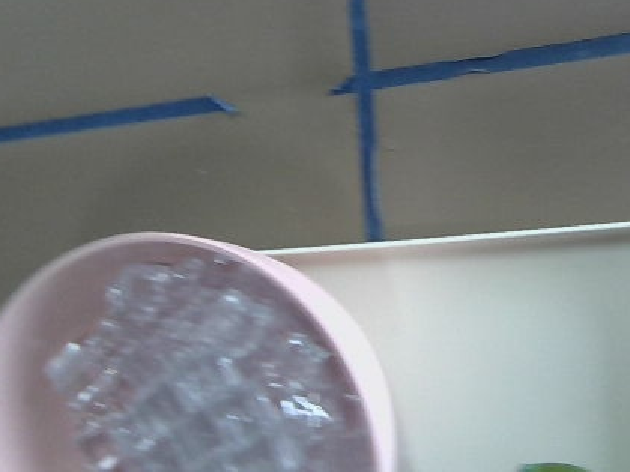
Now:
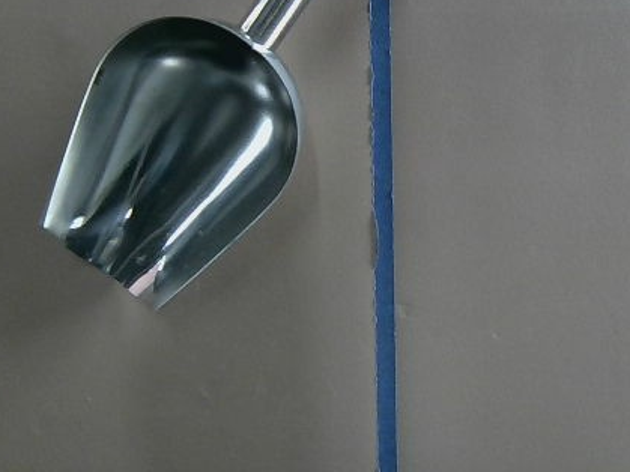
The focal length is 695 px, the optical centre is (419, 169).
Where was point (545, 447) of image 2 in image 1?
out of view
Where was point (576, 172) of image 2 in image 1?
out of view
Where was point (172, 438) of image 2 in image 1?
out of view
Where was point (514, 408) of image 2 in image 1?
out of view
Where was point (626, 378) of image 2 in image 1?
out of view
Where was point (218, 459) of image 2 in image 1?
out of view
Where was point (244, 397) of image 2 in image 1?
out of view
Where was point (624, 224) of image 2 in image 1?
out of view
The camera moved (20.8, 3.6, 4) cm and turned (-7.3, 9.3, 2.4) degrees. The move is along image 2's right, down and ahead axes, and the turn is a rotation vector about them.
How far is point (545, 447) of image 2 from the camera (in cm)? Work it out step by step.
In image 1: out of view, so can't triangulate
Depth ≈ 36.4 cm
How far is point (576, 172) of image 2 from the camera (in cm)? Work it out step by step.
In image 1: out of view, so can't triangulate
Depth ≈ 34.9 cm
